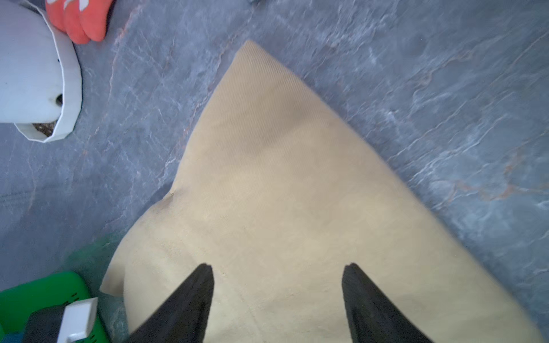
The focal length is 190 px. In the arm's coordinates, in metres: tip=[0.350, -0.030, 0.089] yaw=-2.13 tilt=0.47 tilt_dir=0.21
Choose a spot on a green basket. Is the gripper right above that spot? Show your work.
Green basket: pixel (61, 288)
Where the gripper would land: (302, 224)
Error right in the picture ≈ -0.348 m
Error up in the picture ≈ -0.138 m
Picture right, in the arm's axes = (cos(yaw), sin(yaw)) = (cos(-2.13), sin(-2.13)) = (-0.531, -0.848)
Picture up, in the arm's axes = (-sin(yaw), cos(yaw)) = (0.848, -0.531)
Move = error right × picture right + error up × picture up = -0.348 × (-0.531, -0.848) + (-0.138) × (0.848, -0.531) = (0.068, 0.368) m
Goal = tip + move = (0.350, -0.030) + (0.068, 0.368) = (0.418, 0.338) m
Distance to move = √(0.068² + 0.368²) = 0.374 m
Lined up (within 0.02 m)? 0.374 ≥ 0.02, so no
